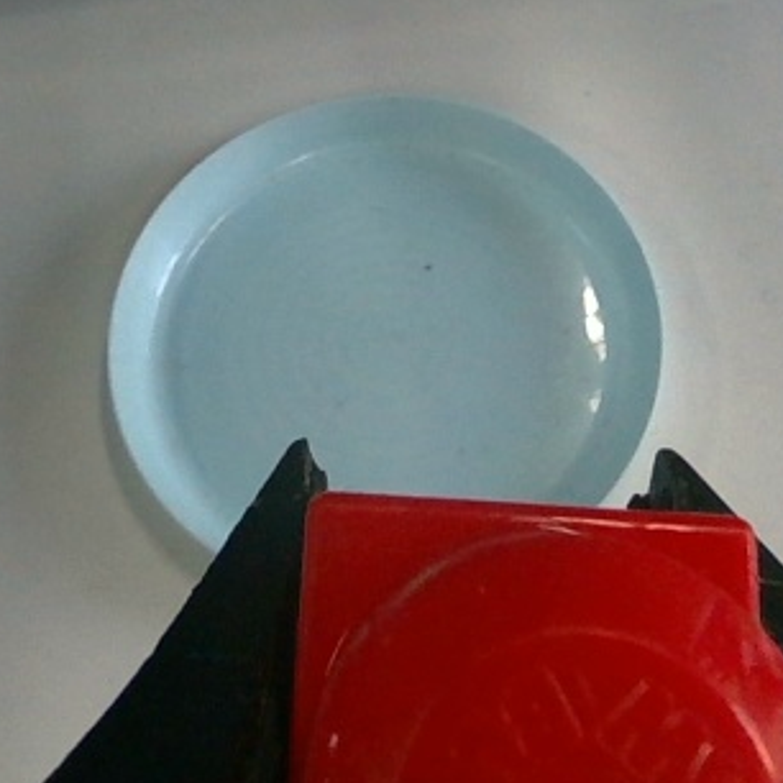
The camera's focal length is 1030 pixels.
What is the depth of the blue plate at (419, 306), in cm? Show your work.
Actual size ≈ 18.3 cm
Edges: (111, 344), (650, 279)
Size in pixels = √((650 − 111)² + (344 − 279)²) = 543 px
Distance = focal length × actual size ÷ size in pixels = 1030 × 18.3 ÷ 543 = 34.7 cm
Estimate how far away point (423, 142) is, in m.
0.39
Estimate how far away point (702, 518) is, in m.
0.08
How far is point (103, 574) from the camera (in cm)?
31.8
